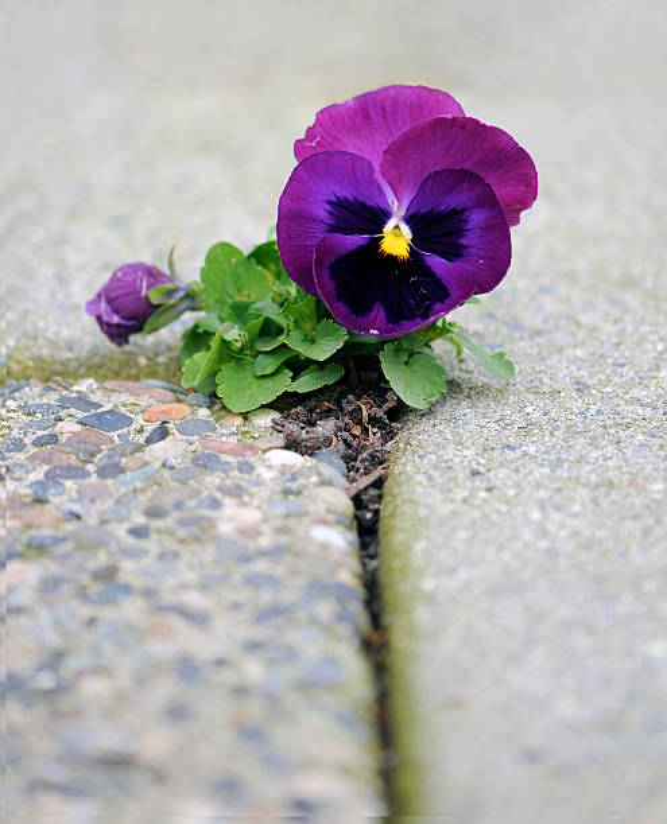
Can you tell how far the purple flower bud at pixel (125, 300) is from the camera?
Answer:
Looks like 36.5 centimeters.
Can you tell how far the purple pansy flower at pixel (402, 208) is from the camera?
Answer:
Looks like 33.2 centimeters.
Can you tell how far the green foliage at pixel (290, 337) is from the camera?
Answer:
Looks like 34.3 centimeters.
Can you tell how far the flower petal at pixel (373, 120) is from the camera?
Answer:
Looks like 32.8 centimeters.
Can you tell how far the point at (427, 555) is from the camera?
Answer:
Looks like 29.3 centimeters.
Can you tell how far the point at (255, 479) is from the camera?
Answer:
Looks like 32.0 centimeters.
